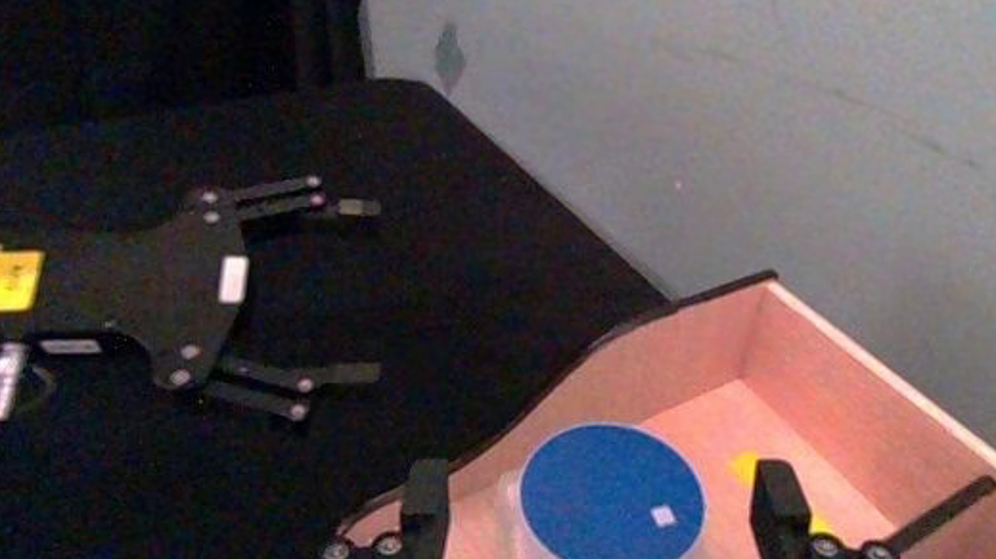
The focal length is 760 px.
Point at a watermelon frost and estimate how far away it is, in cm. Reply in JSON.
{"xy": [613, 504], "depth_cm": 20.8}
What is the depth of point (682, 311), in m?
0.285
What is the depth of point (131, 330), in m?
0.267
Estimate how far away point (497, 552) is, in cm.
25.6
